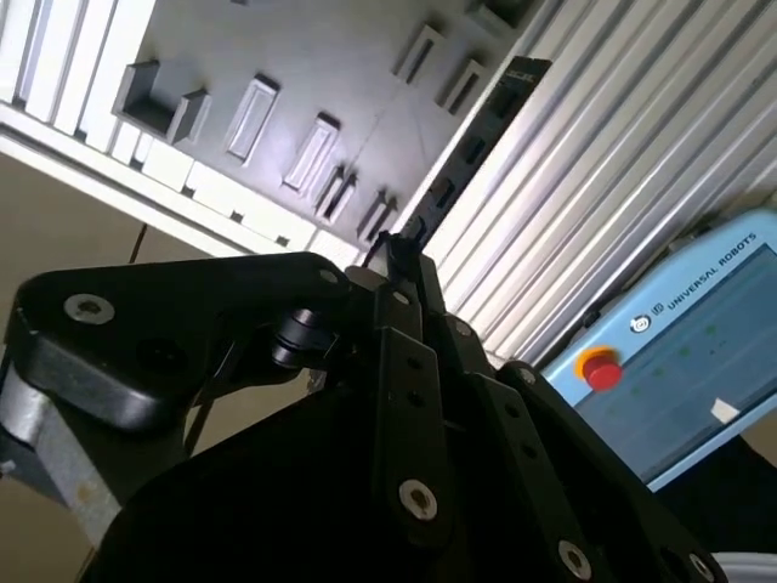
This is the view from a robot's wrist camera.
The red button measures 28 millimetres across.
